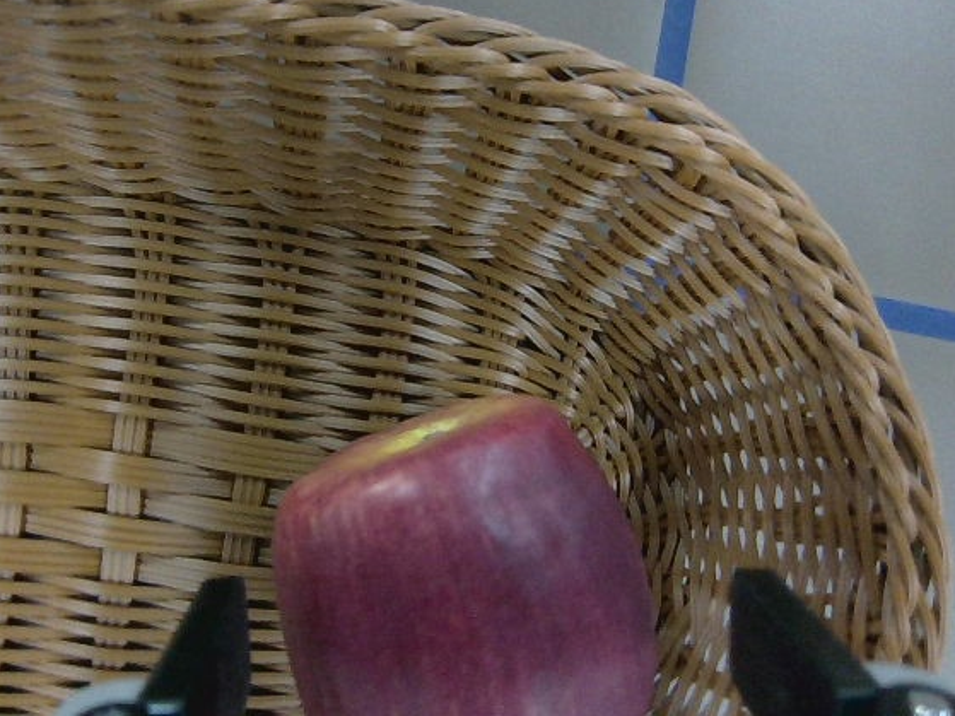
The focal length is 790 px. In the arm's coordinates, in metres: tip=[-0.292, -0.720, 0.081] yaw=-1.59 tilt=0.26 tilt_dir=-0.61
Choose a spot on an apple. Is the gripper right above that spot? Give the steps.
Apple: pixel (462, 571)
Spot straight below the gripper: (481, 588)
Offset right in the picture ~ -0.004 m
Offset up in the picture ~ 0.003 m
Picture right, in the arm's axes = (cos(yaw), sin(yaw)) = (cos(-1.59), sin(-1.59)) = (-0.019, -1.000)
Picture up, in the arm's axes = (-sin(yaw), cos(yaw)) = (1.000, -0.019)
Move = offset right * picture right + offset up * picture up = -0.004 * (-0.019, -1.000) + 0.003 * (1.000, -0.019) = (0.003, 0.004) m
New position = tip + move = (-0.292, -0.720) + (0.003, 0.004) = (-0.289, -0.716) m
Length of the move = sqrt(0.003**2 + 0.004**2) = 0.005 m
Lined up (within 0.02 m)? 0.005 < 0.02, so yes
